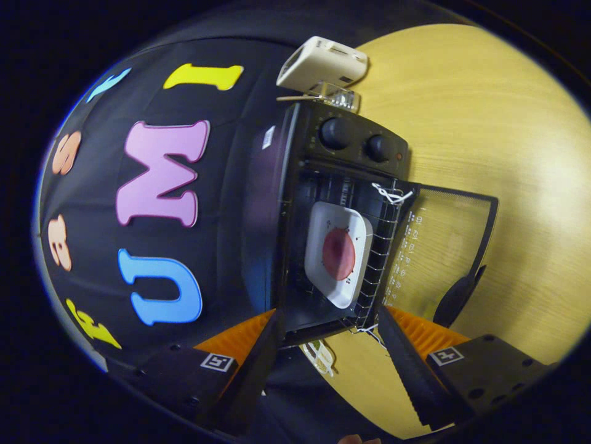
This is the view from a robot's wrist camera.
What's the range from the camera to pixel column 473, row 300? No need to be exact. approximately 0.15m
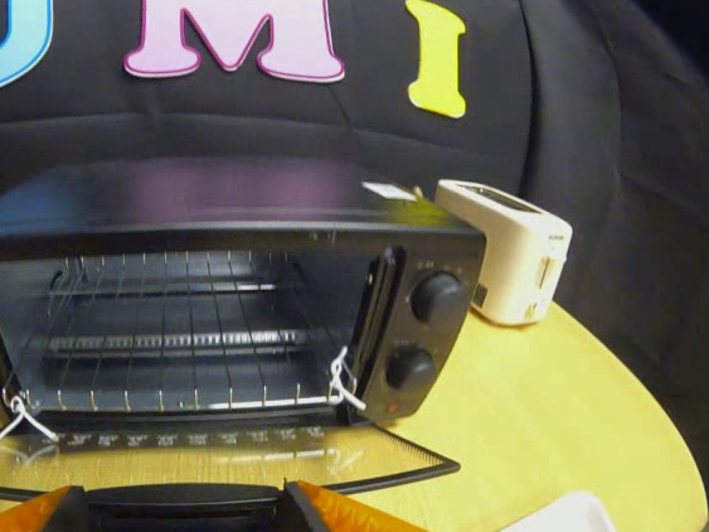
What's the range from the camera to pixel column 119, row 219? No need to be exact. approximately 0.18m
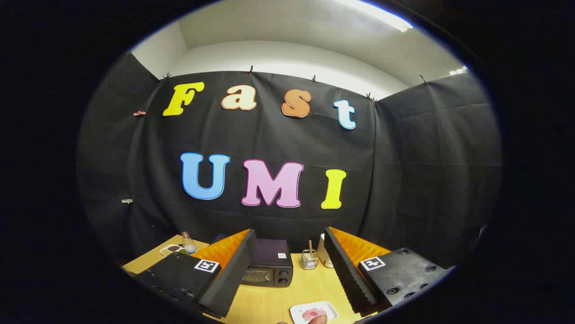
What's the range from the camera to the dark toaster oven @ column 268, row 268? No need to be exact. approximately 0.40m
